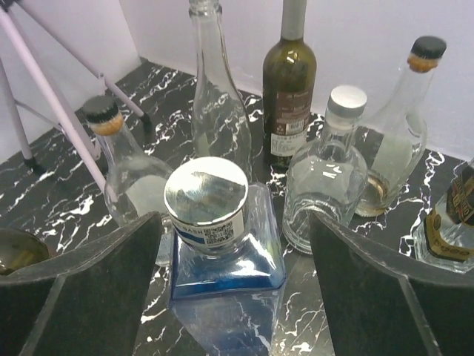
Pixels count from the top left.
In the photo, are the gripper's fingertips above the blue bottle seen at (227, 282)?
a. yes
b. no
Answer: a
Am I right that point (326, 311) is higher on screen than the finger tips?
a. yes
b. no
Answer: b
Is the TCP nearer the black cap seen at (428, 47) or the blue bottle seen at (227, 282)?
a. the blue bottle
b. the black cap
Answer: a
